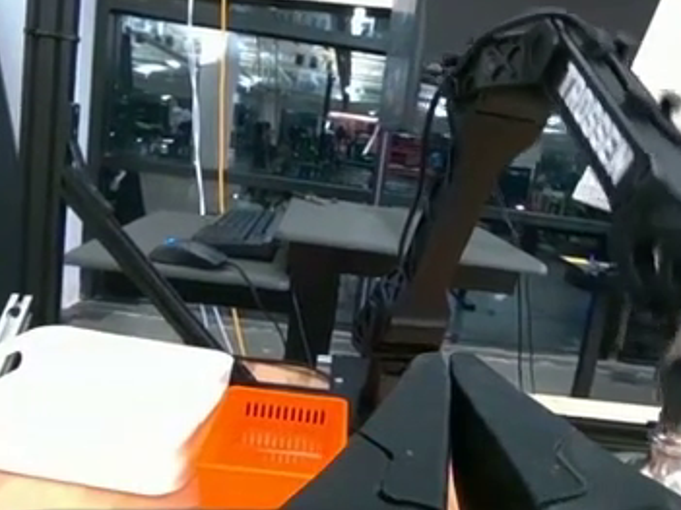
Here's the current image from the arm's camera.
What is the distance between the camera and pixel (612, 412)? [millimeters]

The camera is 756mm from pixel (612, 412).

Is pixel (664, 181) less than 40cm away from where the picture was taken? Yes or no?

yes

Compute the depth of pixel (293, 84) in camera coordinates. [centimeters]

I'd estimate 353.6cm.

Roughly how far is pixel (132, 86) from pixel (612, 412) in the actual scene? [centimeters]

342.8cm or so.

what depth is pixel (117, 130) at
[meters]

About 3.665m.

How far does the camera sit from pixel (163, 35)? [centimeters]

The camera is 356.0cm from pixel (163, 35).

